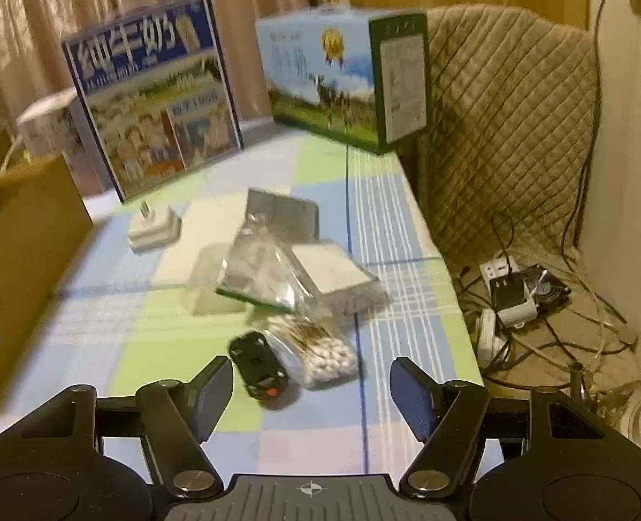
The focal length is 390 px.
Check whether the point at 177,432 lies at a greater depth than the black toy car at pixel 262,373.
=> no
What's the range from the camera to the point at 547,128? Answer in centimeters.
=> 68.3 cm
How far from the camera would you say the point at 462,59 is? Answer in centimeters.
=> 62.5 cm
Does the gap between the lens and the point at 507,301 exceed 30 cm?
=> yes
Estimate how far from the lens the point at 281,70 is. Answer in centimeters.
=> 62.8 cm
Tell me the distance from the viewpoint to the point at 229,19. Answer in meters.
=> 1.332 m
